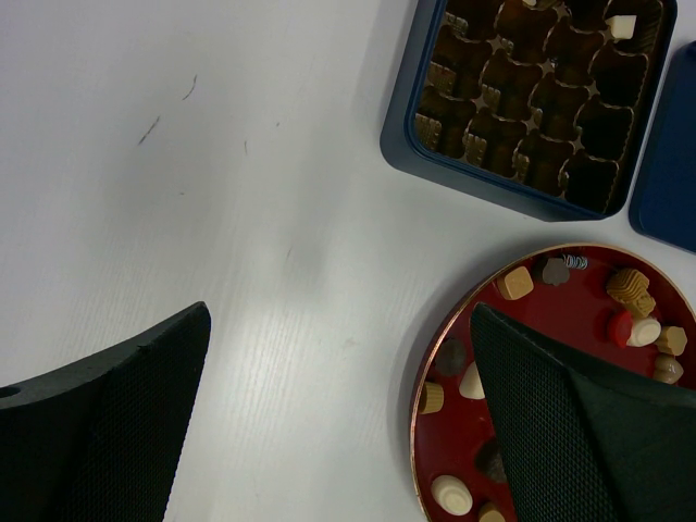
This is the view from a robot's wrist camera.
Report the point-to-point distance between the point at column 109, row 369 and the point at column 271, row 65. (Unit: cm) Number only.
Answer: 27.4
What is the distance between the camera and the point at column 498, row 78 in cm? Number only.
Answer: 33.4
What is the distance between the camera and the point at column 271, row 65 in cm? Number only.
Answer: 30.8
